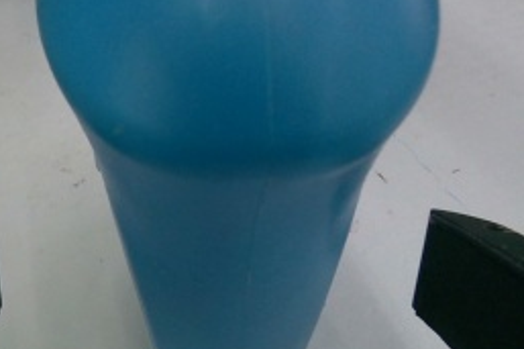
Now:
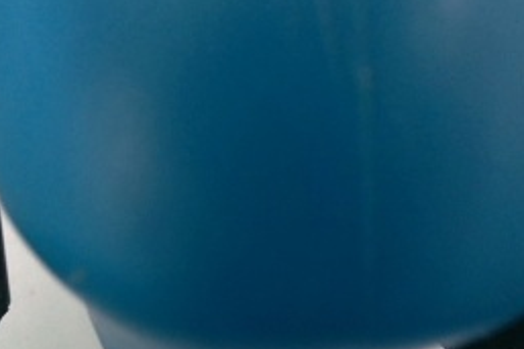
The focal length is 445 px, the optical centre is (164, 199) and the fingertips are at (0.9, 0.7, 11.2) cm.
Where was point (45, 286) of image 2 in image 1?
[52, 246]
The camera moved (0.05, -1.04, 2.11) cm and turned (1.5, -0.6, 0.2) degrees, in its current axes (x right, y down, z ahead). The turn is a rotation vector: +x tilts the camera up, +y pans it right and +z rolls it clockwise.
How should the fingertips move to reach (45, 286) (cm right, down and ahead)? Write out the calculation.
Match in image 1: (52, 246)
Lens distortion: small
With the camera's turn undone = (52, 246) rotated by (-1.5, 0.6, -0.2) degrees = (57, 258)
Shift in y = 258 - 286 = -28 px
Pixels from centre = 258 - 199 = 59 px
Depth = (focal length * move down - pixels from centre * move ahead) / shift = (445 * (-1.04) - 59 * 2.11) / (-28) = (-462.8 - 124.49) / (-28) = -587.29 / (-28) = 21.0 cm
Right of the camera = (x - centre x) * depth / focal length = (45 - 164) * 21.0 / 445 = -5.6 cm
Down from the camera = (y - centre y) * depth / focal length = (286 - 199) * 21.0 / 445 = 4.1 cm
Offset = (right, down, depth) - fingertips = (-5.6, 4.1, 21.0) - (0.9, 0.7, 11.2) = (-6.5, 3.4, 9.8) cm
Between the fingers? no
